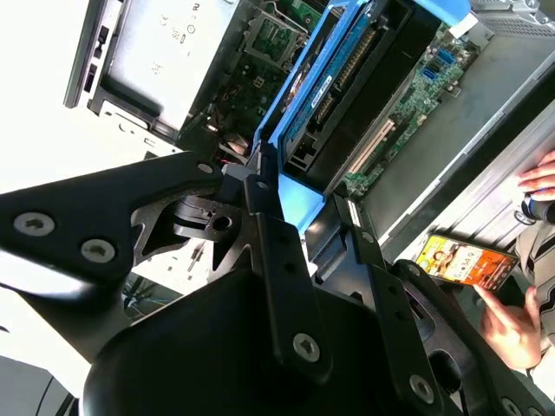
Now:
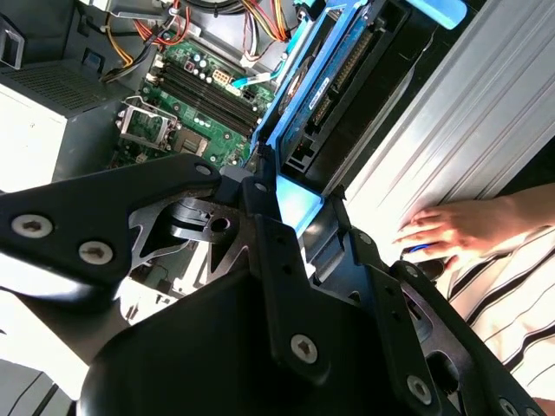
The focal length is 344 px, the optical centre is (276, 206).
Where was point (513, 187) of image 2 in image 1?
out of view
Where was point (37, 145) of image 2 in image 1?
[197, 33]
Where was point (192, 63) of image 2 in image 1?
out of view
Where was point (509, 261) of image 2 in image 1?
out of view
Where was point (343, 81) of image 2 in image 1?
moved
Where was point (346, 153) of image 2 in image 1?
moved
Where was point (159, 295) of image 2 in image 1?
hidden
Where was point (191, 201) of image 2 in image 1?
moved
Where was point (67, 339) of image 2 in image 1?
on the gripper
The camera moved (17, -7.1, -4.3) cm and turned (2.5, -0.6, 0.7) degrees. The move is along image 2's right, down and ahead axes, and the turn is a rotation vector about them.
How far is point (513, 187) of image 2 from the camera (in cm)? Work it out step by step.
In image 1: out of view, so can't triangulate
Depth ≈ 49.1 cm
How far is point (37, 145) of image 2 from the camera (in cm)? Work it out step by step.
In image 1: (197, 33)
Lens distortion: small
With the camera's turn undone = (197, 33) rotated by (-2.5, 0.6, -0.7) degrees = (200, 53)
Parallax in x = 200 - 37 = 163 px
Pixels from centre = 200 - 276 = -76 px
Depth = (focal length * move right - pixels from centre * move ahead) / parallax = (344 * 17 - (-76) * (-4.3)) / 163 = (5848 - 326.8) / 163 = 5521.2 / 163 = 33.9 cm
